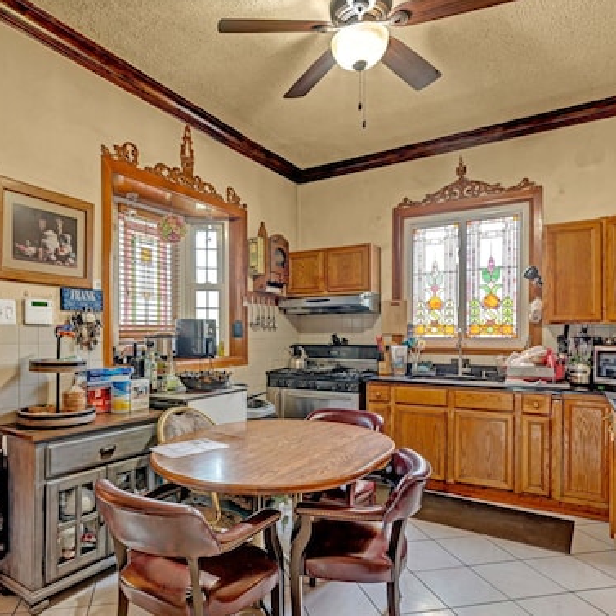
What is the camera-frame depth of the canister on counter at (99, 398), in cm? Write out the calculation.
Opposite edges: (98, 382), (98, 413)
Actual size across the line of sight ≈ 18.2 cm
Size in pixels = 413 − 382 = 31 px
Focal length ≈ 470 px
Depth = focal length × actual size / size in pixels = 470 × 18.2 / 31 = 275.9 cm
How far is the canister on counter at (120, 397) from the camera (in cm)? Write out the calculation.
Opposite edges: (121, 376), (121, 413)
Actual size across the line of sight ≈ 21.6 cm
Size in pixels = 413 − 376 = 37 px
Depth = focal length × actual size / size in pixels = 470 × 21.6 / 37 = 274.4 cm
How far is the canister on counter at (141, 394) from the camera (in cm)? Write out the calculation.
Opposite edges: (140, 378), (139, 411)
Actual size across the line of sight ≈ 20.1 cm
Size in pixels = √((140 − 139)² + (411 − 378)²) = 33 px
Depth = focal length × actual size / size in pixels = 470 × 20.1 / 33 = 286.3 cm
